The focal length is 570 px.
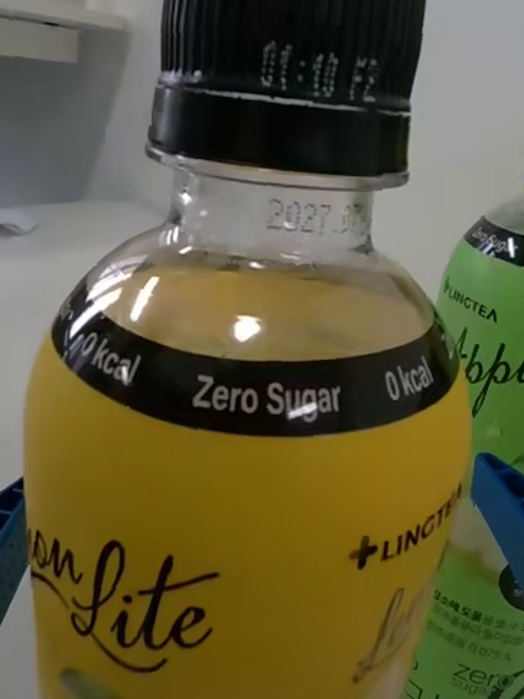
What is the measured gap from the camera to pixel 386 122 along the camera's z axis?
6.0 cm

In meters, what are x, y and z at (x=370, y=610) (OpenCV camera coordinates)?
(0.012, 0.030, 0.066)

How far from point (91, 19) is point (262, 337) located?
863mm

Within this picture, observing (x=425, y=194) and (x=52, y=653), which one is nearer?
(x=52, y=653)

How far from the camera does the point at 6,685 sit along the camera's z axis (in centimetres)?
19.7

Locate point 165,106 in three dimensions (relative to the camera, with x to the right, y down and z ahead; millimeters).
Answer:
(-11, -28, 63)

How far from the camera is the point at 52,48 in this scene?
807 millimetres

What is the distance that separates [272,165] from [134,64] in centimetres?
84.0

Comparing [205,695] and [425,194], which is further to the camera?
[425,194]

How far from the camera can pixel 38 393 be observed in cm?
6.8

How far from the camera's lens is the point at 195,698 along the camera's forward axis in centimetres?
6.8

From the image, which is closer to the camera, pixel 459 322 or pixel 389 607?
pixel 389 607

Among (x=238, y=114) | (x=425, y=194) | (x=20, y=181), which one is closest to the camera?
(x=238, y=114)

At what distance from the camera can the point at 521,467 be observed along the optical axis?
0.467 feet

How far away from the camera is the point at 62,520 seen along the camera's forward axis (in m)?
0.066

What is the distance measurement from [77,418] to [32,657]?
18.7 centimetres

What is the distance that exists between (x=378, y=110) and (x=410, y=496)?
42 millimetres

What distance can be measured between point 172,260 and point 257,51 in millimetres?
25

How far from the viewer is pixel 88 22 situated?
0.753 metres

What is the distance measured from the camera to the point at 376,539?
2.44 inches

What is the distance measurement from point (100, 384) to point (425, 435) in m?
0.037

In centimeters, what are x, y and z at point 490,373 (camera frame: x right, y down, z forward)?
(5.6, 0.6, 14.0)

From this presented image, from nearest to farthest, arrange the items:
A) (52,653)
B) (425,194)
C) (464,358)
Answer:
1. (52,653)
2. (464,358)
3. (425,194)
